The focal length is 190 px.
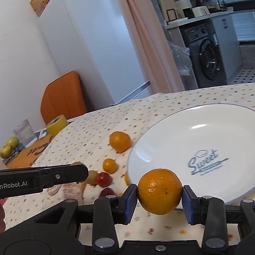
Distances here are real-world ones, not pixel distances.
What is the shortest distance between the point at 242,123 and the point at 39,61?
1490 mm

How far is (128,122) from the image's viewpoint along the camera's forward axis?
1.545 feet

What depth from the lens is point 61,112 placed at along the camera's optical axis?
1346 millimetres

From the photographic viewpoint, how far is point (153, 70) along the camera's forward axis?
4.154 ft

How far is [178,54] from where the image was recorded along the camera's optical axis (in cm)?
140.3

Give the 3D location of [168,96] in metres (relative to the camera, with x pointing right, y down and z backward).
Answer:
(0.111, -0.087, -0.509)

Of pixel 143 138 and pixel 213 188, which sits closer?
pixel 213 188

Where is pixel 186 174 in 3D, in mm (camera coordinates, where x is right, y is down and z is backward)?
(80, 64, -243)

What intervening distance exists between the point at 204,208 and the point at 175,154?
7.88 inches

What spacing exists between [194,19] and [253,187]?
5.774 feet

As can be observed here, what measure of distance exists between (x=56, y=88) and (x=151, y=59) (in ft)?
2.33

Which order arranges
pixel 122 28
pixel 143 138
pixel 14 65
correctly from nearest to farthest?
pixel 143 138 < pixel 122 28 < pixel 14 65

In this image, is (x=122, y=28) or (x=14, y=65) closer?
(x=122, y=28)

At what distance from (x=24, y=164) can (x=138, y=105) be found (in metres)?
0.45

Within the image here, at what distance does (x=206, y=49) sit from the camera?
5.379ft

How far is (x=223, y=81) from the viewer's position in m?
1.91

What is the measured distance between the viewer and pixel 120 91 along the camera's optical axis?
1.17 meters

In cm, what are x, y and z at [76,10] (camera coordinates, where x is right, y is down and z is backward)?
(-32.5, -67.4, -91.2)

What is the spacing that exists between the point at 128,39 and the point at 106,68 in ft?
0.87

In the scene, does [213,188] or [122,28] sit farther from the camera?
[122,28]

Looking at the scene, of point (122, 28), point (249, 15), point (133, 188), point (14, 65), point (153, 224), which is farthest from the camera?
point (249, 15)

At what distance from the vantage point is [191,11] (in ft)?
5.38

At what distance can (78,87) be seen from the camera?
1167 mm
